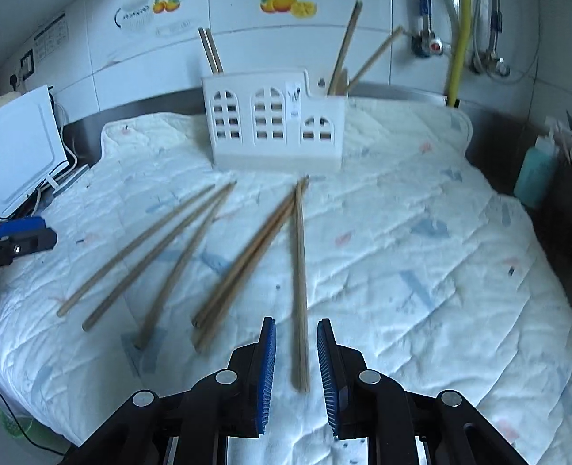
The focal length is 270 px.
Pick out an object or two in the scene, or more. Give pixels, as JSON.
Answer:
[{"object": "teal bottle", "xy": [535, 173]}, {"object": "white appliance", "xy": [11, 152]}]

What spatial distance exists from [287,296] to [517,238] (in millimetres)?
277

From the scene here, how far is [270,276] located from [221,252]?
2.19 inches

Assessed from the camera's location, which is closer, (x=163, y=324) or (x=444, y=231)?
(x=163, y=324)

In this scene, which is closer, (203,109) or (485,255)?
(485,255)

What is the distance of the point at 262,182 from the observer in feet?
1.127

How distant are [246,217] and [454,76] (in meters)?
0.450

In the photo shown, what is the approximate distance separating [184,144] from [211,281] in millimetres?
393

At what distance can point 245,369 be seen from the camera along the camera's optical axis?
8.1 cm

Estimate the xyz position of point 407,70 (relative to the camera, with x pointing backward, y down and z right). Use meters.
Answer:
(-0.399, -0.303, 0.217)

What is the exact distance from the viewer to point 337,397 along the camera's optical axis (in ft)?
0.222

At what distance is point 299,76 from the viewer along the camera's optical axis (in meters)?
0.289

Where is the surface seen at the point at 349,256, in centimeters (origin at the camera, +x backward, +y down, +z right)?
(-22.8, 2.0, 5.5)

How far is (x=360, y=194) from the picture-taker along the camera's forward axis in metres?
0.312

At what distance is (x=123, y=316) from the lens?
18.5 centimetres

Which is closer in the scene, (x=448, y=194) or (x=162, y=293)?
(x=162, y=293)

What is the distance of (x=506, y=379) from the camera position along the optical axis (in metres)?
0.119

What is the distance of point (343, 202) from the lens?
11.81 inches
